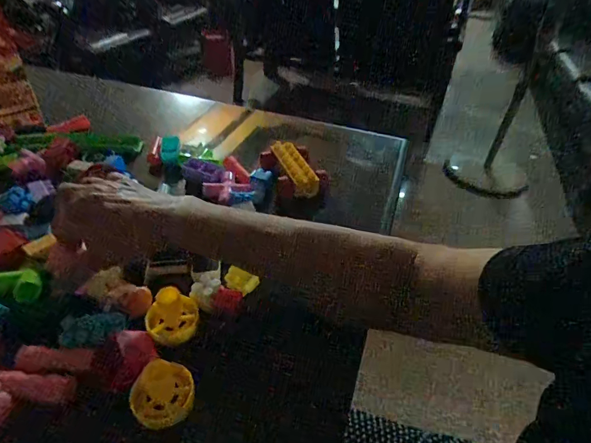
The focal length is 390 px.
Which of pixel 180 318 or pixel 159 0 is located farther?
pixel 159 0

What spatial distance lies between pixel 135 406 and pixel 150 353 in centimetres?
4.7

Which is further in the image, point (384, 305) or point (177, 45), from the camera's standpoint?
point (177, 45)

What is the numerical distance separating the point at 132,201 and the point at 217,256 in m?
0.08

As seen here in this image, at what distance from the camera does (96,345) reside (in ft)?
1.00

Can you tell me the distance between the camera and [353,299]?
13.17 inches

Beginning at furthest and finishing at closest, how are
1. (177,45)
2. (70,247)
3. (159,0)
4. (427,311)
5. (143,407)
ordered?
(177,45)
(159,0)
(70,247)
(427,311)
(143,407)

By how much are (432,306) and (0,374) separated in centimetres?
32.7

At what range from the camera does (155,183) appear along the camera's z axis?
53.5cm

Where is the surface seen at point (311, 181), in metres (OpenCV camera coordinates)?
(0.019, -0.048, 0.466)

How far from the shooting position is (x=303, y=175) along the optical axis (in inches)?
18.62

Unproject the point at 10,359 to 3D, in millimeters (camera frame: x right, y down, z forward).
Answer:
(-211, 102, 288)

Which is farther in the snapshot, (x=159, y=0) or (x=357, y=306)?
(x=159, y=0)

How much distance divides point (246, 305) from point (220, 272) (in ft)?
0.13

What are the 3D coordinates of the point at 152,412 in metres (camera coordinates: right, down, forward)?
(-0.100, 0.134, 0.271)

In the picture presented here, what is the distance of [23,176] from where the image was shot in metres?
0.47

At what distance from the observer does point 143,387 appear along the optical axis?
27.6cm

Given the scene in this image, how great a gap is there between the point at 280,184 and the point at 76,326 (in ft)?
0.85

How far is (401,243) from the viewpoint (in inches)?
12.49

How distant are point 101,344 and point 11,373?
2.36 inches

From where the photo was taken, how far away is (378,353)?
0.34 metres

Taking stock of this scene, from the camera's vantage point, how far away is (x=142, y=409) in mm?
270

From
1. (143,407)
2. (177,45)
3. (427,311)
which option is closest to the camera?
(143,407)
